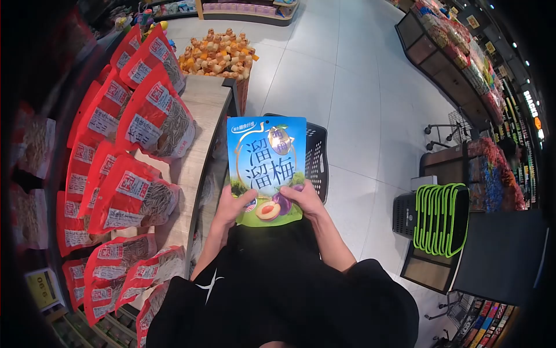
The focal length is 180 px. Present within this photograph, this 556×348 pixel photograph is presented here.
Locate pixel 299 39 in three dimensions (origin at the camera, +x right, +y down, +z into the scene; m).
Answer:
(0.217, -1.780, 1.728)

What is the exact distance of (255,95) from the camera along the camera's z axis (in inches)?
59.99

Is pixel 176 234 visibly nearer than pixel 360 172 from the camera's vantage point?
Yes

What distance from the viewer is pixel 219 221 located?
37.0 cm

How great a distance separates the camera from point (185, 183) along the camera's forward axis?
514 millimetres

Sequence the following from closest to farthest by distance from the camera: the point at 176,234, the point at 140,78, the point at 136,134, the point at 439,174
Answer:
the point at 136,134
the point at 140,78
the point at 176,234
the point at 439,174

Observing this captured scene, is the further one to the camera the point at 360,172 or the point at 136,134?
the point at 360,172

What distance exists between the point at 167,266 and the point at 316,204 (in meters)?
0.437

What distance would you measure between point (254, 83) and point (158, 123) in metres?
1.453

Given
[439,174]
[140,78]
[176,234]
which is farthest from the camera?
[439,174]

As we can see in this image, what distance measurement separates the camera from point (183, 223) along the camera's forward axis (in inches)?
19.79

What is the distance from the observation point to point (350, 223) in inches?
61.83

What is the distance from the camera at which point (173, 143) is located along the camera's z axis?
1.502 feet

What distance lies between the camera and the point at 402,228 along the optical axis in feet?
4.644

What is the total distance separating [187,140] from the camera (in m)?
0.501

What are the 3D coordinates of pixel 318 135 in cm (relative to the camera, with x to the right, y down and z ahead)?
(22.3, -28.0, 106.7)

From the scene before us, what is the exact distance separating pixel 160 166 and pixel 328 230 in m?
0.562

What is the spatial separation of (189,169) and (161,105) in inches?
9.37

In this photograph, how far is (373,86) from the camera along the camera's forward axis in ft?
6.066

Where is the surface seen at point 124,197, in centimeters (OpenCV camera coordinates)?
(-35.6, 3.6, 28.6)

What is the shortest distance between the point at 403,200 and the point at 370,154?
56.8cm

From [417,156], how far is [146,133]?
2.553m

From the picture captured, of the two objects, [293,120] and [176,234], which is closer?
[293,120]
